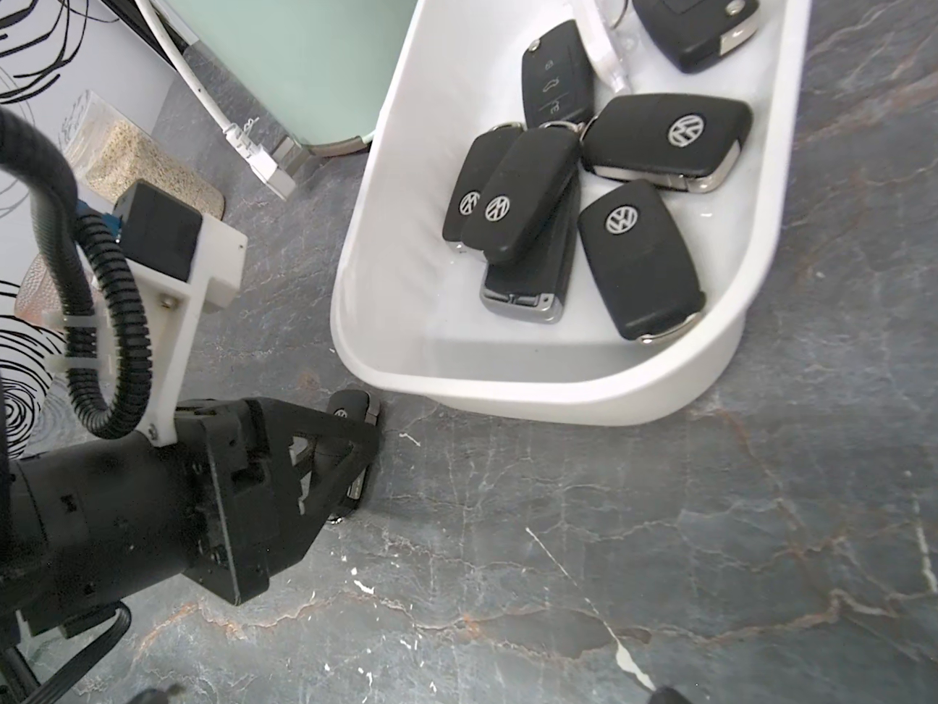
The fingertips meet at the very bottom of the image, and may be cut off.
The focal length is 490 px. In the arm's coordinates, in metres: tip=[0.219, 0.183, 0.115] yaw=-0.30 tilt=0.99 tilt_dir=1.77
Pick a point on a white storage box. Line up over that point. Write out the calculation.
White storage box: pixel (556, 406)
Spot straight below the gripper: (587, 663)
Offset right in the image ≈ 0.017 m (measured parallel to the ground, though from here the point appears left of the landing spot)
Offset up in the image ≈ 0.071 m
Image right, in the arm's axes = (cos(yaw), sin(yaw)) = (cos(-0.30), sin(-0.30)) = (0.955, -0.296)
Image up, in the arm's axes = (-sin(yaw), cos(yaw)) = (0.296, 0.955)
Move = offset right × image right + offset up × image up = 0.017 × (0.955, -0.296) + 0.071 × (0.296, 0.955) = (0.037, 0.063) m
Target = tip + move = (0.219, 0.183) + (0.037, 0.063) = (0.256, 0.246) m
Length of the move = √(0.037² + 0.063²) = 0.073 m
Lined up already (within 0.02 m)? 0.073 ≥ 0.02, so no
